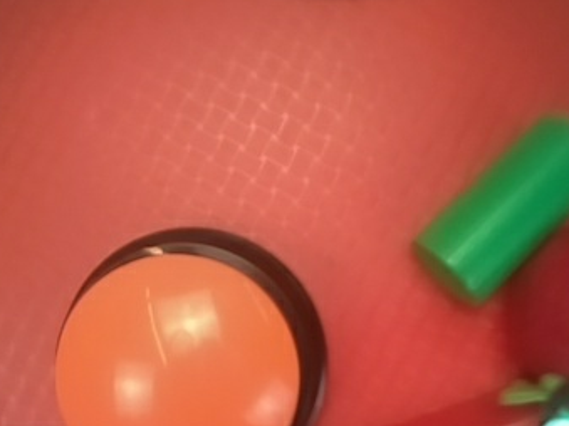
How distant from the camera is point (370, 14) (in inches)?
8.10

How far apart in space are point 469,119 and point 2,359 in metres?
0.186

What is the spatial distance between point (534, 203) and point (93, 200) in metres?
0.148

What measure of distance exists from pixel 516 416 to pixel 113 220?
0.152m

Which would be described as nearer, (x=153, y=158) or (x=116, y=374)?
(x=116, y=374)

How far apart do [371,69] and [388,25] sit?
0.058 ft

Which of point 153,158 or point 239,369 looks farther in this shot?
point 153,158

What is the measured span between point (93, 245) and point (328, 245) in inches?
3.23

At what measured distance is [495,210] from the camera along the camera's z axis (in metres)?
0.169

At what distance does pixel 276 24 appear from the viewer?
0.676ft

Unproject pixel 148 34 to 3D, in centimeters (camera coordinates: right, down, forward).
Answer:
(-4.9, -6.4, 20.7)

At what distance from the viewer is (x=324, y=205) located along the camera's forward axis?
0.196m

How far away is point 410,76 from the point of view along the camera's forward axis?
202 mm

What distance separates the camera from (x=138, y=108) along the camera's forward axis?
8.00 inches

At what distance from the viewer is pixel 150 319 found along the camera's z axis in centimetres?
15.7

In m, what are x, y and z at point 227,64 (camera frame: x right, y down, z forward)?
(-0.020, -0.053, 0.205)

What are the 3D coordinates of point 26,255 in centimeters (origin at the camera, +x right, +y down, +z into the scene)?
(-9.1, 1.5, 19.7)

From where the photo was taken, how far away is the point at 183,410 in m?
0.153

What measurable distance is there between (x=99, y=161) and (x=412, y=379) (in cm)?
13.4

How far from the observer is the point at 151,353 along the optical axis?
6.10 inches
